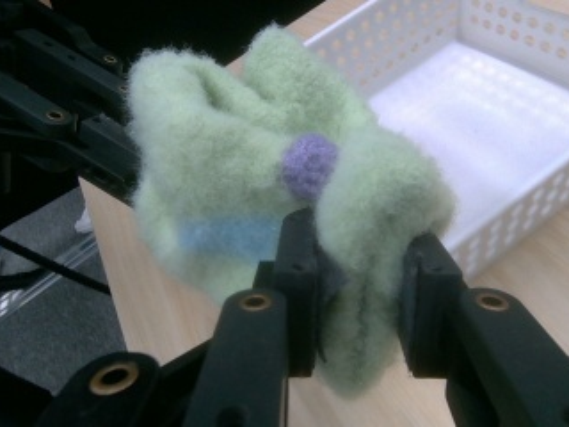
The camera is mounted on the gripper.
[request] What is the distance between the basket seen at (560,80) and pixel (480,54), measured point to point?
[reply] 7.6 cm
[request] Pixel (537,273) is how far from the camera?
[reply] 22.5 cm
[request] Which is farther out, the fleece seen at (276,168) or the basket seen at (560,80)?
[reply] the basket
[request] Is it the case that pixel (4,349) is closer to the camera than pixel (461,182)? (yes/no)
[reply] no
[request] From the camera, how far is pixel (224,184)?
[reply] 8.8 cm
[request] Find the distance between pixel (480,54) and the camera.
[reply] 34.1 cm
